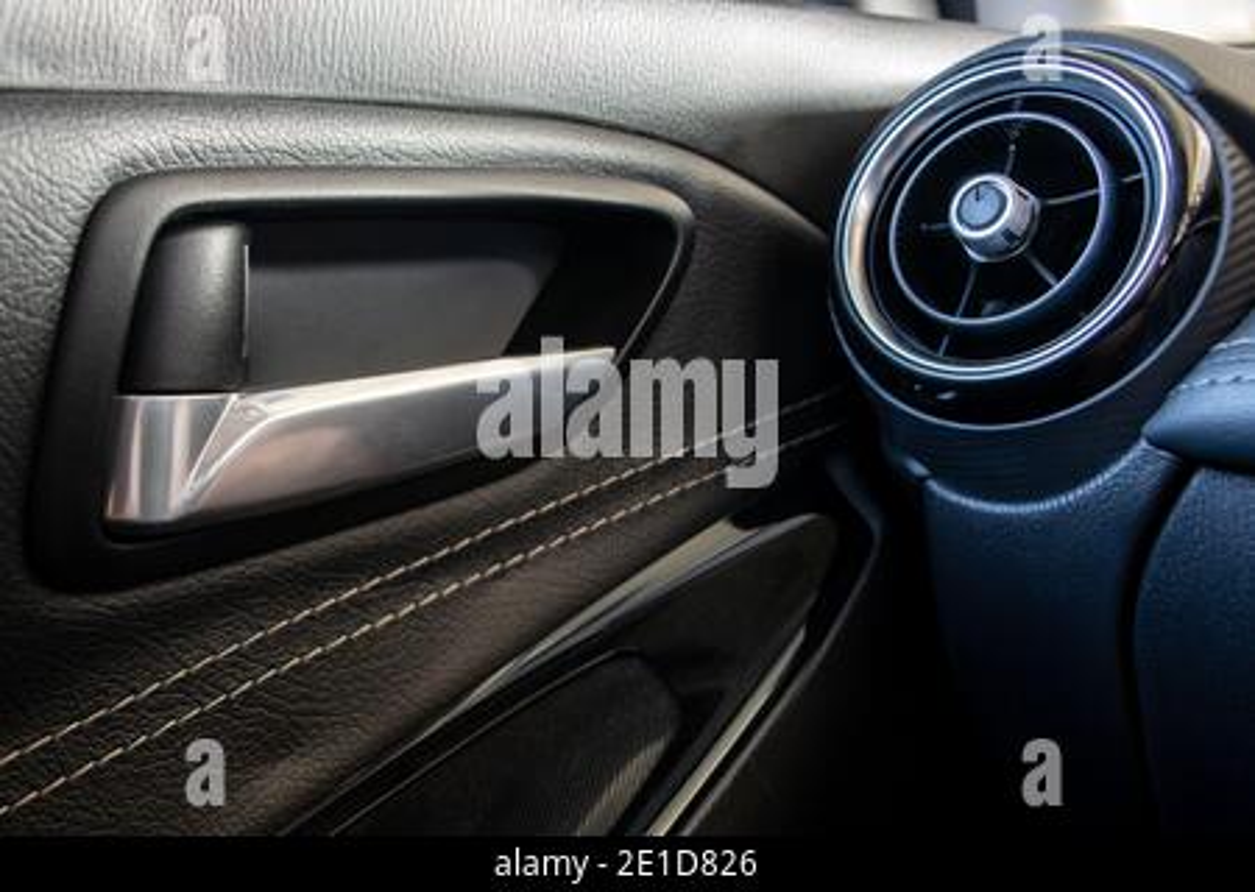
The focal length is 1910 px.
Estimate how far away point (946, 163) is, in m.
0.51
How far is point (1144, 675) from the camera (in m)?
0.49
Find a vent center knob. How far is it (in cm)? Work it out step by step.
Position in the image: (994, 216)
Edges: (971, 179), (1013, 255)
Span in the image = sqrt((1013 - 971)^2 + (255 - 179)^2) = 87 px
Actual span ≈ 2.2 cm
Distance from the camera = focal length * actual span / span in the image = 1910 * 2.2 / 87 = 48.3 cm
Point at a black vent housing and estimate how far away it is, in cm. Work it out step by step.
Position in the image: (1052, 266)
Edges: (874, 380), (1164, 90)
Span in the image = sqrt((1164 - 874)^2 + (380 - 90)^2) = 410 px
Actual span ≈ 10.5 cm
Distance from the camera = focal length * actual span / span in the image = 1910 * 10.5 / 410 = 48.9 cm
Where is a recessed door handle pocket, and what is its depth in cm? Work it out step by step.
Position in the image: (316, 349)
Edges: (43, 455), (684, 204)
Span in the image = sqrt((684 - 43)^2 + (455 - 204)^2) = 688 px
Actual span ≈ 16.0 cm
Distance from the camera = focal length * actual span / span in the image = 1910 * 16.0 / 688 = 44.4 cm
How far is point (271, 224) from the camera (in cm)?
44.1
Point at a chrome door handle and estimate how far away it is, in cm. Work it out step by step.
Position in the image: (297, 439)
Edges: (112, 483), (609, 360)
Span in the image = sqrt((609 - 112)^2 + (483 - 360)^2) = 512 px
Actual span ≈ 11.6 cm
Distance from the camera = focal length * actual span / span in the image = 1910 * 11.6 / 512 = 43.3 cm
